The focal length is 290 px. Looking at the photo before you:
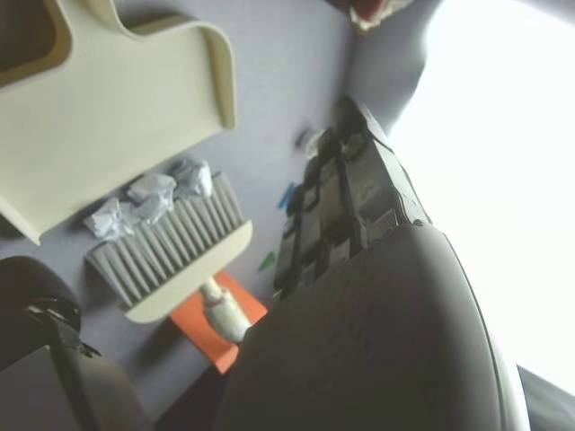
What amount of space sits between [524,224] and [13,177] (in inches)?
25.72

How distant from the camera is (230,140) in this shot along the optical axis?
0.282 m

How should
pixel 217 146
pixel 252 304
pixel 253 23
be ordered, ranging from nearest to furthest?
pixel 253 23
pixel 217 146
pixel 252 304

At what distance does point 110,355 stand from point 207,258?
0.183m

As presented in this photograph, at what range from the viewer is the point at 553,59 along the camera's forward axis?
0.281 m

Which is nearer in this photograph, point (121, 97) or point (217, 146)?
point (121, 97)

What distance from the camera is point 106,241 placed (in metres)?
0.231

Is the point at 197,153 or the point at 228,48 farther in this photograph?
the point at 197,153

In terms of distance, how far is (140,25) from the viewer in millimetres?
162

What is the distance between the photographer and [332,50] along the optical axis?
1.047ft

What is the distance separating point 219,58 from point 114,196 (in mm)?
127

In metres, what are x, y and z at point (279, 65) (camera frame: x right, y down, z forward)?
(-0.023, -0.148, 0.273)

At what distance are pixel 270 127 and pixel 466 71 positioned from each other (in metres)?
0.238

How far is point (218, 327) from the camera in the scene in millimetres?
339

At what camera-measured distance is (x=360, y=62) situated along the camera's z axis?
0.361 metres

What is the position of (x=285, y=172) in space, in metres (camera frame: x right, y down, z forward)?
(-0.027, -0.072, 0.413)

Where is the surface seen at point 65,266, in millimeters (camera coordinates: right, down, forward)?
(-182, 32, 219)

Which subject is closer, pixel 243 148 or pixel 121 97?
pixel 121 97

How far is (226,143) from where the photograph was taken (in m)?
0.281

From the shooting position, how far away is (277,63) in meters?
0.267

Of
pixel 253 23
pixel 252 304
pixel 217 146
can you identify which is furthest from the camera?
pixel 252 304

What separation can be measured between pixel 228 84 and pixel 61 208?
0.477 feet

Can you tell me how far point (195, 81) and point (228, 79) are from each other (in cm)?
2.4
